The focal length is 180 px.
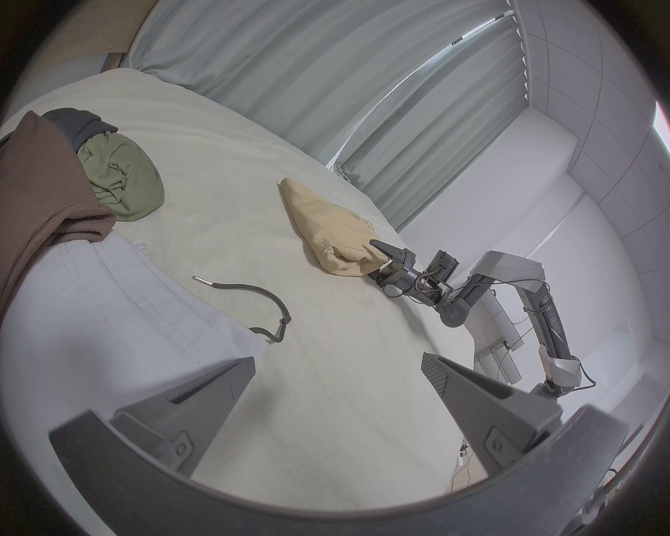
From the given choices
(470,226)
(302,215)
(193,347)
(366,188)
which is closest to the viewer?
(193,347)

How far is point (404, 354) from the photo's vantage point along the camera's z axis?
0.297 m

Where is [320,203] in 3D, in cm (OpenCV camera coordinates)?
(-3.1, -13.9, 37.5)

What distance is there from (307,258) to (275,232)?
0.065 metres

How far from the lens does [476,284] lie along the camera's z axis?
321 millimetres

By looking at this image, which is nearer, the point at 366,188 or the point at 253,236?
the point at 253,236

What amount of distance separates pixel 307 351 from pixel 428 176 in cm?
203.0

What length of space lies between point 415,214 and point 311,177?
6.037 feet

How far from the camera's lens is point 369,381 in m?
0.204

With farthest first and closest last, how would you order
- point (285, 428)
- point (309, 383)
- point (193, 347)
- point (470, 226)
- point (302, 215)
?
point (470, 226) > point (302, 215) > point (309, 383) > point (285, 428) > point (193, 347)

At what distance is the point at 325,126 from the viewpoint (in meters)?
0.985

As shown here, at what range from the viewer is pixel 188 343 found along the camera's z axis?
7.8 cm

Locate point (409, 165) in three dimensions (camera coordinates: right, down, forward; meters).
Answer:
(0.687, -0.955, 1.467)

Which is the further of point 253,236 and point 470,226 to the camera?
point 470,226

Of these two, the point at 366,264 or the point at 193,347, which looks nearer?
the point at 193,347

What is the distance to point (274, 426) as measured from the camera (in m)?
0.106

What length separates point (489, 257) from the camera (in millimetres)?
318

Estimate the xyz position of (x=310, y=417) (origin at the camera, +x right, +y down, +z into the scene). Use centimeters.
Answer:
(-2.2, 12.9, 12.9)

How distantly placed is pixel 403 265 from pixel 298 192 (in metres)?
0.268

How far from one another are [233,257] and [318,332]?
0.130 m

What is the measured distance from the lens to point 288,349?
0.164 metres

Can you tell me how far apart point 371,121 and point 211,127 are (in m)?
1.095

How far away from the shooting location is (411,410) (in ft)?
0.688
